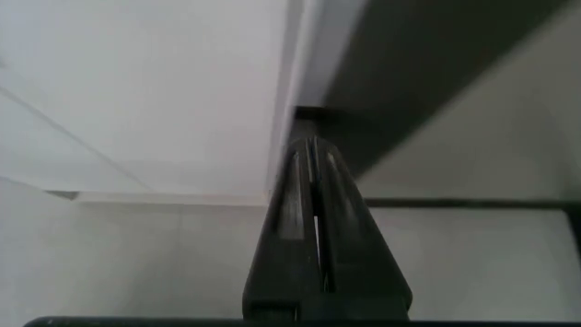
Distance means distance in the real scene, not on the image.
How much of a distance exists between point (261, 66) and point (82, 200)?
2.758 feet

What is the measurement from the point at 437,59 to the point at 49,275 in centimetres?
105.1

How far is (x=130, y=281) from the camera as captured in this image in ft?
2.789

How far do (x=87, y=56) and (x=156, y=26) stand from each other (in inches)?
3.13

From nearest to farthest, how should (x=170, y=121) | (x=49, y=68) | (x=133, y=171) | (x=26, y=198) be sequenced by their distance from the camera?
(x=49, y=68) < (x=170, y=121) < (x=133, y=171) < (x=26, y=198)

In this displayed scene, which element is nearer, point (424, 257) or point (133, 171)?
point (133, 171)

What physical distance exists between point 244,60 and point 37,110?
10.29 inches

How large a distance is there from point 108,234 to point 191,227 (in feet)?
0.771

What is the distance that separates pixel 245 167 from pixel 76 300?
67.6 centimetres

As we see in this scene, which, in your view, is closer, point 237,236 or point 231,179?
point 231,179

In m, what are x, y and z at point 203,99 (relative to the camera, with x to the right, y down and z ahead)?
(-0.097, -0.072, 0.334)

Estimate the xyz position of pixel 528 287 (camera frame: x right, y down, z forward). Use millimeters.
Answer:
(803, 421, 1014)

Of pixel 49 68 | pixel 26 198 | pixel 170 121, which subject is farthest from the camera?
pixel 26 198

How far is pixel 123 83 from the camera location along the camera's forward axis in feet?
0.986

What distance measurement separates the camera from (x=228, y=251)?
903 millimetres

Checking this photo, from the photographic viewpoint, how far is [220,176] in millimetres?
615

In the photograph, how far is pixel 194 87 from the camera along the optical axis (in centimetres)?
31.0

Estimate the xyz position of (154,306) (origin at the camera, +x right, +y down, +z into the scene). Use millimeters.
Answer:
(-386, 404, 848)

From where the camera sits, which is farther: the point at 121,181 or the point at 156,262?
the point at 156,262

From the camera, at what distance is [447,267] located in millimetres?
989

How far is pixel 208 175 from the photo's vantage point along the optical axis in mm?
606

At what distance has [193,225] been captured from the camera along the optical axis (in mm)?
905

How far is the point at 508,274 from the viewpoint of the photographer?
1.014 m
